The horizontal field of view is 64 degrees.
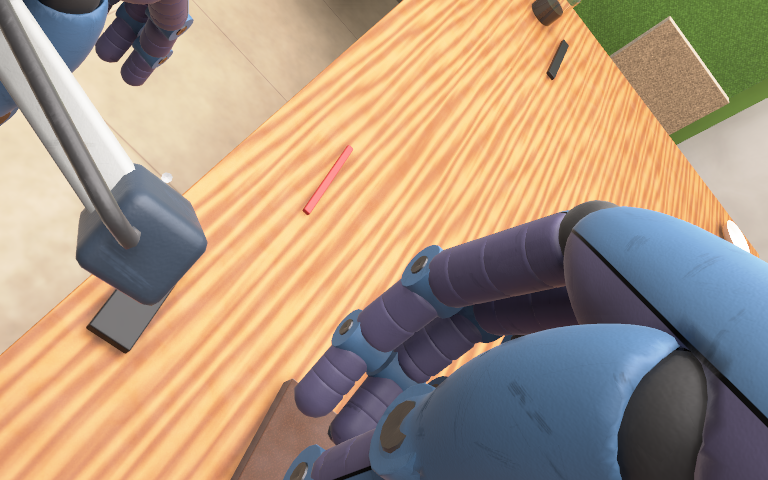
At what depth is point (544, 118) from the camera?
1.598 m

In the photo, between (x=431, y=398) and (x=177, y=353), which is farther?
(x=177, y=353)

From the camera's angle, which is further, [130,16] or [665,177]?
[665,177]

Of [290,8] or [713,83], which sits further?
[713,83]

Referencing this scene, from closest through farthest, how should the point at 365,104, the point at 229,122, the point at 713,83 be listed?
the point at 365,104
the point at 229,122
the point at 713,83

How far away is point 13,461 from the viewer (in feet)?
1.828

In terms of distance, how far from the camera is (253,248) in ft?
2.711

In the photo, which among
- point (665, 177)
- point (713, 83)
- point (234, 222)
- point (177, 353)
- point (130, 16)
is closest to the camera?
point (130, 16)

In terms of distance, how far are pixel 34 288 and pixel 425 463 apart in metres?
1.459

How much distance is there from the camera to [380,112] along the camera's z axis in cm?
113.8

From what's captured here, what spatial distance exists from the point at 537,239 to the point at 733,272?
53 mm

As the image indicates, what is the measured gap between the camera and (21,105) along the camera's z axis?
4.79 inches

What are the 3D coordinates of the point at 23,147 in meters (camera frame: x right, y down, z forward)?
(-0.854, -0.219, 1.457)

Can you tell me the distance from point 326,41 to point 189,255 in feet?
7.948

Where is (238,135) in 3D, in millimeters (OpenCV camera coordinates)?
(-452, -325, 1911)

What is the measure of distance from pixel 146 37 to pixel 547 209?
1.214 metres

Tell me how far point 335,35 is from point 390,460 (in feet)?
8.193

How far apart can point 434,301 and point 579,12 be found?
329.1 cm

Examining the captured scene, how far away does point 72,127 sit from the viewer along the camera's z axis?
3.99 inches

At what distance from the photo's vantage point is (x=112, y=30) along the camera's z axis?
31.8 cm

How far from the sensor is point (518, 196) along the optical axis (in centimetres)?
134.8

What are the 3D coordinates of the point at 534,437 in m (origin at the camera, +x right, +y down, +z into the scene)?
(0.022, 0.029, 0.089)

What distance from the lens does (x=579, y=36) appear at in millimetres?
2036
